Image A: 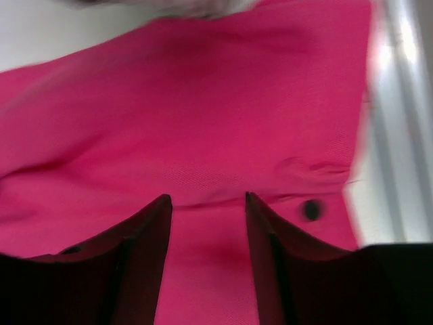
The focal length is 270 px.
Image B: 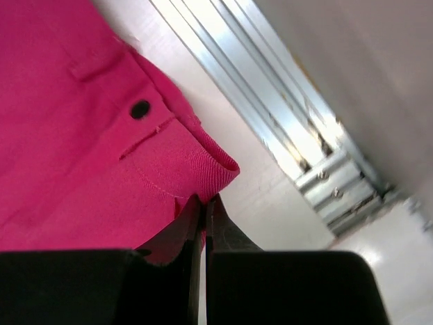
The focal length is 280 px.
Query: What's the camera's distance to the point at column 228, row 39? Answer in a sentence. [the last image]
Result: I'd estimate 26.9 centimeters.
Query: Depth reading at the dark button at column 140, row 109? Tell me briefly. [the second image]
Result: Around 26.2 centimeters.
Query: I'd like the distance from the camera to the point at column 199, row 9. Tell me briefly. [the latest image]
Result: 26.2 centimeters.
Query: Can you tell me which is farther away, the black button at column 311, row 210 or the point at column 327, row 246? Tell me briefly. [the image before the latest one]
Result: The black button at column 311, row 210, I'd say.
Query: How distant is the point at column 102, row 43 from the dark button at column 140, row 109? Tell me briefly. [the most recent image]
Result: Roughly 7.0 centimeters in a straight line.
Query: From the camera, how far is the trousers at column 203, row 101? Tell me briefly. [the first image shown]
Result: Around 25.1 centimeters.
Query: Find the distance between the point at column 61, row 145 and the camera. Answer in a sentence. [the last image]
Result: It's about 27.6 centimeters away.
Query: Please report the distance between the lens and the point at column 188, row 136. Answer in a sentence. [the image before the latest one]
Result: It's roughly 25.8 centimeters from the lens.
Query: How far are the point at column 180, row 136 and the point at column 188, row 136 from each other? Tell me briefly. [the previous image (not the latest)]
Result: approx 0.9 centimeters
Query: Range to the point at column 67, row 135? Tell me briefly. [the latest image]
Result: About 27.4 centimeters.
